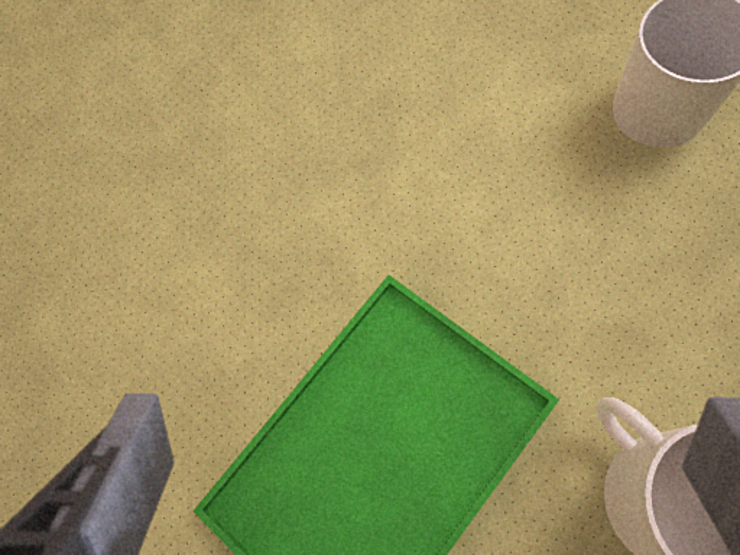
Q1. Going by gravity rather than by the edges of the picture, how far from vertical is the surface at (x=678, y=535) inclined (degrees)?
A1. around 90 deg

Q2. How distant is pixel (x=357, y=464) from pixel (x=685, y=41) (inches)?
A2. around 16.8 in

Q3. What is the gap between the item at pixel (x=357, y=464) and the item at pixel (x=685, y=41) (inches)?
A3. around 8.7 in

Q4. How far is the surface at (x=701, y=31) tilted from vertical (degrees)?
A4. around 2 deg

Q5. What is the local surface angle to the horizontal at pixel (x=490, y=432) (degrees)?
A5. around 0 deg

